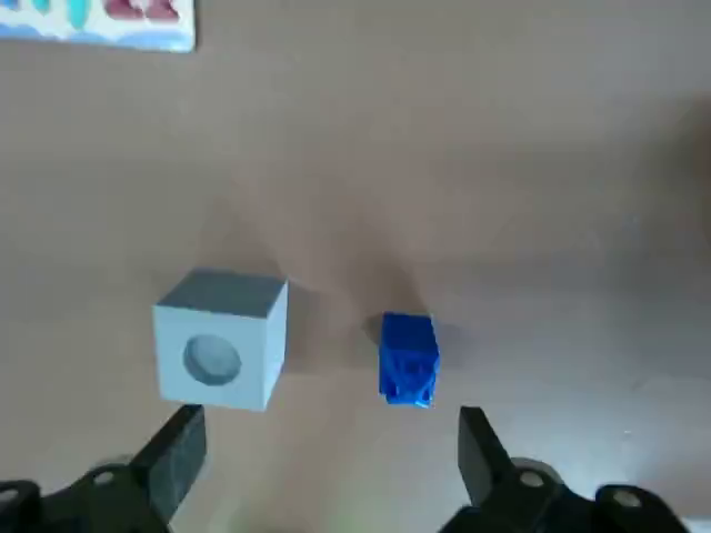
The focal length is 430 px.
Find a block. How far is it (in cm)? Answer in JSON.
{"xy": [220, 322], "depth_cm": 34.0}
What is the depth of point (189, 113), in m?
0.357
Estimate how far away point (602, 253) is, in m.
0.380
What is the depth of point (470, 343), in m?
0.420
